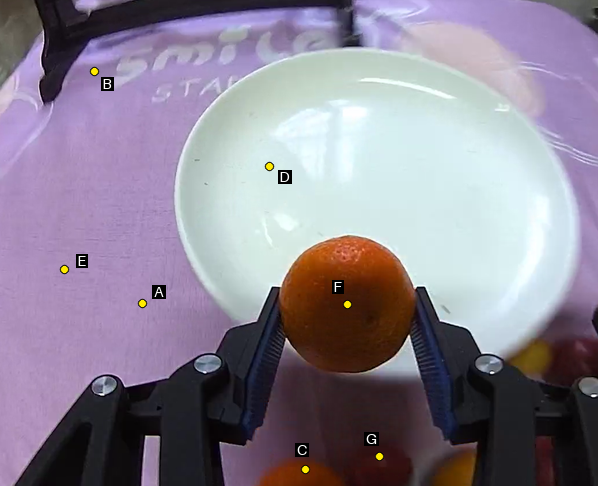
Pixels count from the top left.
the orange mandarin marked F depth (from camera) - 0.101 m
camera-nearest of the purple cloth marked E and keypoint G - keypoint G
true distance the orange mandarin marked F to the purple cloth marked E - 0.204 m
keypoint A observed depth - 0.196 m
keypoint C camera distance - 0.132 m
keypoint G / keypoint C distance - 0.036 m
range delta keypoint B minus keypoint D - 0.083 m
